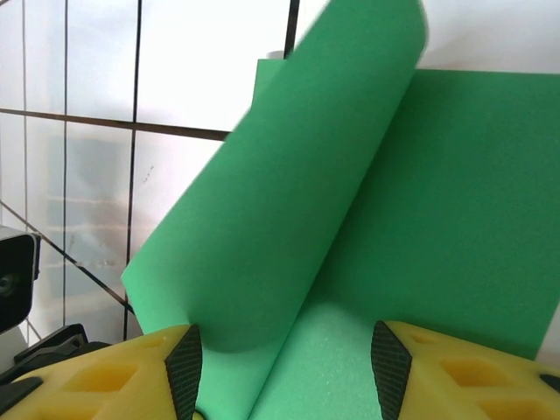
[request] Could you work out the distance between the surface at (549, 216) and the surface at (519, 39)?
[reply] about 3.7 centimeters
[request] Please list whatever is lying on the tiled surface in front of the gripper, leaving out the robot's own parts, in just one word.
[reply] Paper
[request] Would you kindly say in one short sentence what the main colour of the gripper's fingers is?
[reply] The gripper's fingers are mainly yellow.
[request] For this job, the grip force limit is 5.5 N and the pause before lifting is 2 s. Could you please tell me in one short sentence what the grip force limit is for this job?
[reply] The grip force limit is 5.5 N.
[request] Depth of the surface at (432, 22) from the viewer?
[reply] about 8.1 centimeters
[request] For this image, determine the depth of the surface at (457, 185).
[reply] about 8.0 centimeters
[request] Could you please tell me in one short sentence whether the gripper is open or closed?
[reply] The gripper is open.
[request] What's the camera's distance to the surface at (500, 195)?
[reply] about 7.5 centimeters
